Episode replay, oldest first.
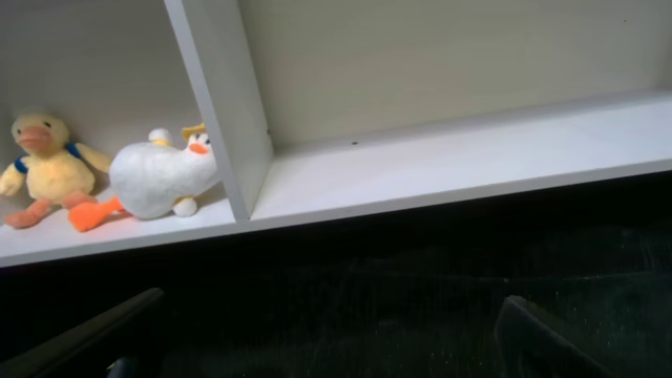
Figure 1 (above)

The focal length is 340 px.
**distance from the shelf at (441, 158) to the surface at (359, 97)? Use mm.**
147

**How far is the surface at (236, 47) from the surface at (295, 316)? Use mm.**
284

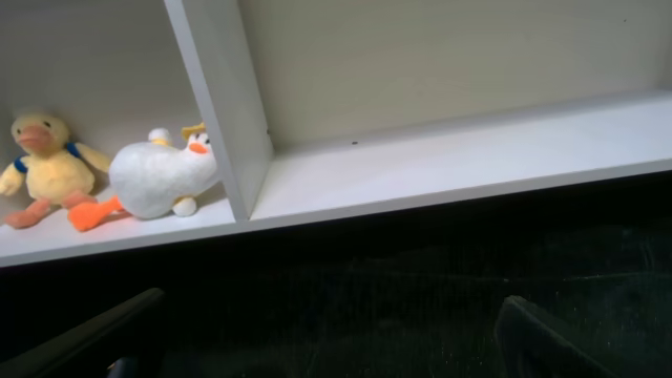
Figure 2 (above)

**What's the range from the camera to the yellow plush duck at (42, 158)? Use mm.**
390

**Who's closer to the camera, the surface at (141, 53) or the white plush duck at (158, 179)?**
white plush duck at (158, 179)

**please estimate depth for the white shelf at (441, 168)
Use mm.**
349

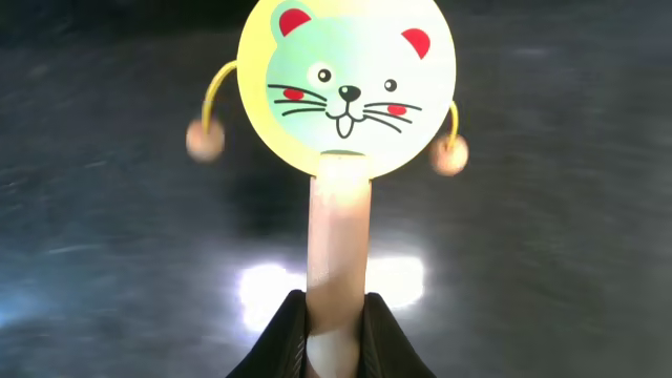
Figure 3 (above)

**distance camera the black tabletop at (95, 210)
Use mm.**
172

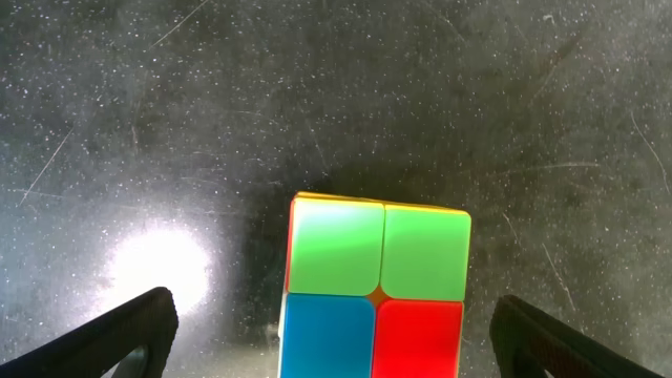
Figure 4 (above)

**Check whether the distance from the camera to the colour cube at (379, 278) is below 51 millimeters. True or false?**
False.

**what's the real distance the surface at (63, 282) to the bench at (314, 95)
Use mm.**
124

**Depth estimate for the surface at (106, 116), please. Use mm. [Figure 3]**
170

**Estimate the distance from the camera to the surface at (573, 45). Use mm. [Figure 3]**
196

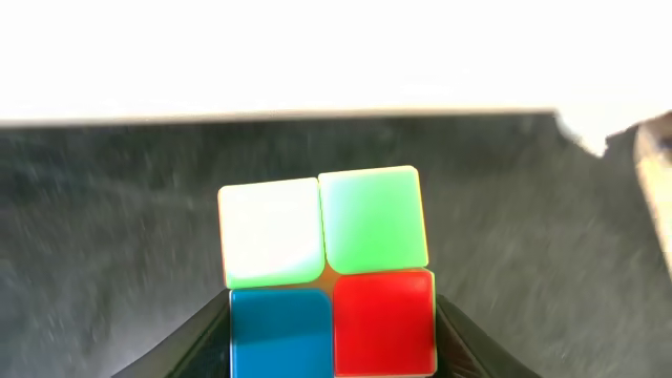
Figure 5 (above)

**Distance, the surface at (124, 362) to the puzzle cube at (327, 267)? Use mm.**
198

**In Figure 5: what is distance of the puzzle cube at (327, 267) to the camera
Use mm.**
80

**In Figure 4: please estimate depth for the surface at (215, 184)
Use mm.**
139

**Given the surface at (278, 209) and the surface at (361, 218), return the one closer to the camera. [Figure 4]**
surface at (361, 218)

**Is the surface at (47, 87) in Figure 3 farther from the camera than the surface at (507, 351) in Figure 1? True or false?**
True.

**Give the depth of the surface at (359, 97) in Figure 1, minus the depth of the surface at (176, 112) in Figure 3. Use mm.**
282

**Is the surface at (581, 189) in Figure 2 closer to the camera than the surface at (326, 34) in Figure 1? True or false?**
True.

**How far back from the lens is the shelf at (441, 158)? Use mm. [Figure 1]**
372

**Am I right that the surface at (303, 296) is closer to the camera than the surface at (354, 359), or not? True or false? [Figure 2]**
False.

